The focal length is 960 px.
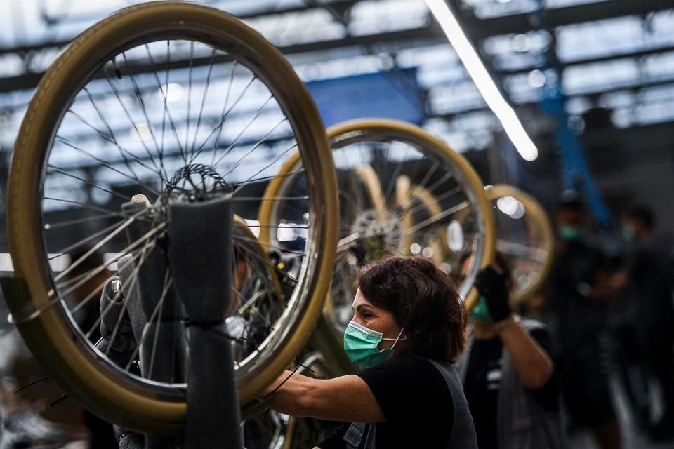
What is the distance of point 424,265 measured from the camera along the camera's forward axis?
2.23m

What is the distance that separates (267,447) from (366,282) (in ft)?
3.99

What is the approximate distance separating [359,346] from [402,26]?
10.7 metres

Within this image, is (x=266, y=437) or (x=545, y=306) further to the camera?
(x=545, y=306)

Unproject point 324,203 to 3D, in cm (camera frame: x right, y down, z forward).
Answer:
(-3, -4, 204)

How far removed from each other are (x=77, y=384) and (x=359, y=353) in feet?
2.69

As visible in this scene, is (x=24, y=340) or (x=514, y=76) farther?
(x=514, y=76)

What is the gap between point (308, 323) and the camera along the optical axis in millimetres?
1999

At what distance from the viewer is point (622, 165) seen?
26500mm

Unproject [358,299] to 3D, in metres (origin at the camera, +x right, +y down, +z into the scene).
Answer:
(0.05, 0.18, 2.24)

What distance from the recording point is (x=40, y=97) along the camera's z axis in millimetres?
1570

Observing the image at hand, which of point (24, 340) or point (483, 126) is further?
point (483, 126)

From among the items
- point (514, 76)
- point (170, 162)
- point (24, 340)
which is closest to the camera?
point (24, 340)

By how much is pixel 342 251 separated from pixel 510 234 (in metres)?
7.97

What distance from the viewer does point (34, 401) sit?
571 centimetres

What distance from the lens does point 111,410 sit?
64.1 inches

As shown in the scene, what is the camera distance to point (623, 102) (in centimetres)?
2531

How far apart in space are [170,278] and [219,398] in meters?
0.24

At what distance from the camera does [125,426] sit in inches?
65.6

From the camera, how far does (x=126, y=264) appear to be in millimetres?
1867

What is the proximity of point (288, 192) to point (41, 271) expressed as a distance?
94.9 inches

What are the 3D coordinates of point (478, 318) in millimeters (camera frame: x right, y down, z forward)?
(540, 360, 3668)

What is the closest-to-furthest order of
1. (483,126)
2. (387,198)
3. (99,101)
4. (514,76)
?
(387,198) < (99,101) < (514,76) < (483,126)
